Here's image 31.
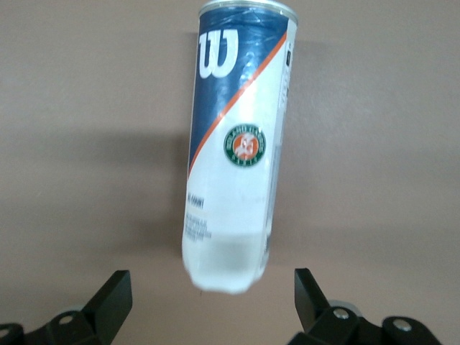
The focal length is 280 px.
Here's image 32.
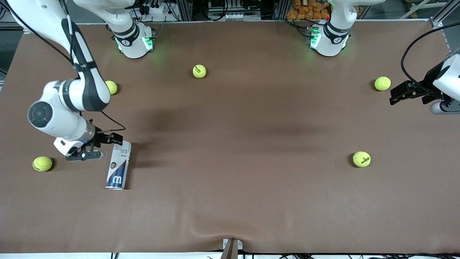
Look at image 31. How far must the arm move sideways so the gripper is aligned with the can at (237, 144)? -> Around 15 millimeters to the right.
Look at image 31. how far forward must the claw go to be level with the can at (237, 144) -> I'd say 37 millimeters.
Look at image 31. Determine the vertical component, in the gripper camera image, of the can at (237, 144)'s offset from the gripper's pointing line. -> Moving 76 millimeters up aligns it.
